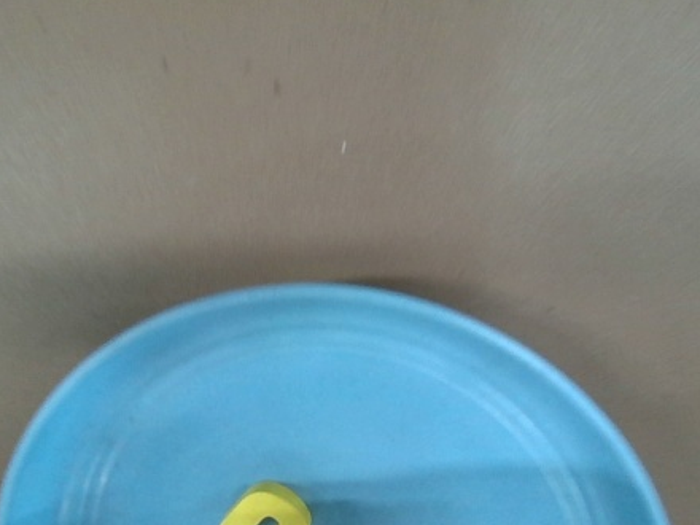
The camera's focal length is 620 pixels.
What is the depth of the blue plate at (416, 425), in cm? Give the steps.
True size ≈ 18.2 cm
Edges: (0, 500), (657, 500)
Apparent size = 657 - 0 = 657 px
Distance = focal length * true size / apparent size = 620 * 18.2 / 657 = 17.2 cm
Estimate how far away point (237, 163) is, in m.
0.17
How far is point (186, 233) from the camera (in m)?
0.18
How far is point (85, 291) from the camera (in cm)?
18.7
